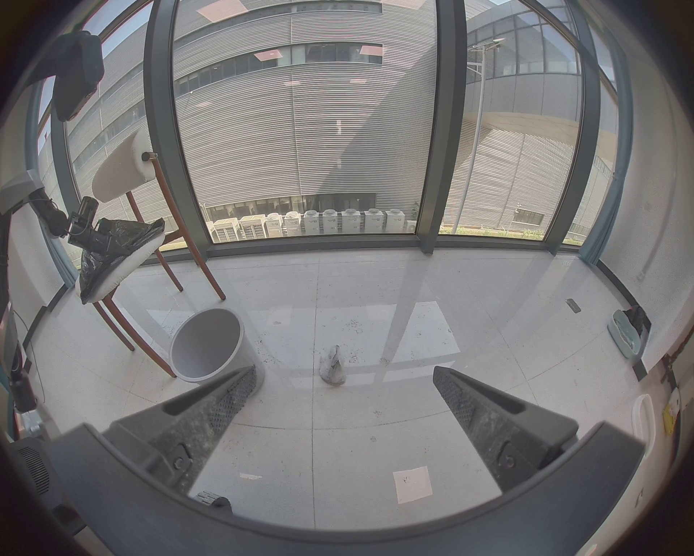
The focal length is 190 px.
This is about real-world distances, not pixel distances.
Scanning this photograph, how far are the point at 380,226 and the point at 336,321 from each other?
2.230 ft

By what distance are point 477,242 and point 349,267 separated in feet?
3.14

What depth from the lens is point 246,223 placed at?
1063mm

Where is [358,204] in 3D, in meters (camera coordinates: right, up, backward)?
(0.072, 0.431, -1.043)

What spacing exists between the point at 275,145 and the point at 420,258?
1022mm

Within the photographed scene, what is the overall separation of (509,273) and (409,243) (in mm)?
708

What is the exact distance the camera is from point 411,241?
45.20 inches

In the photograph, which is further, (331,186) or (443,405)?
(331,186)

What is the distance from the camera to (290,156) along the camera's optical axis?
843mm

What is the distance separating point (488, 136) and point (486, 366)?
1222 mm

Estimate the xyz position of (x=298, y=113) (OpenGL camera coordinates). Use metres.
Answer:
(-0.227, 0.792, -0.705)

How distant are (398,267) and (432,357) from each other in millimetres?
538

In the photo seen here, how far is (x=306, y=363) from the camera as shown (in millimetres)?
613

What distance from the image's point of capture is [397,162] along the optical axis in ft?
2.93

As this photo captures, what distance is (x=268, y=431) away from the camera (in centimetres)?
43.2

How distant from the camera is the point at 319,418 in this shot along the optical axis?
0.47 metres

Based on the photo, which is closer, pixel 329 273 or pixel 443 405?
pixel 443 405

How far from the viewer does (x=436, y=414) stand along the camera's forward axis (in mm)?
466

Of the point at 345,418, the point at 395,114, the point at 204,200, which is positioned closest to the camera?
the point at 345,418

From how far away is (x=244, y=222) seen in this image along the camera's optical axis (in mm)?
1059

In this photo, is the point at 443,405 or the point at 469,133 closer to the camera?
the point at 443,405

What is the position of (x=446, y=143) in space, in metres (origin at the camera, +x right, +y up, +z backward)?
(0.472, 0.630, -0.689)

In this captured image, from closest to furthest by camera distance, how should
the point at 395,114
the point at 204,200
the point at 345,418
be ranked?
1. the point at 345,418
2. the point at 395,114
3. the point at 204,200
